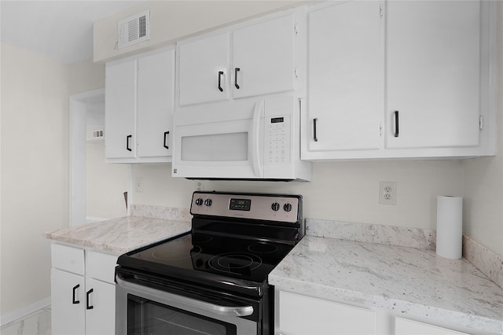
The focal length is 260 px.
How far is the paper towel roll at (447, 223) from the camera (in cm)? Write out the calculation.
Endpoints: (449, 196), (448, 258)
Physical size ≈ 29.1 cm
Size in the image = √((449 − 448)² + (258 − 196)²) = 62 px
Distance = focal length × physical size / size in the image = 260 × 29.1 / 62 = 122.0 cm
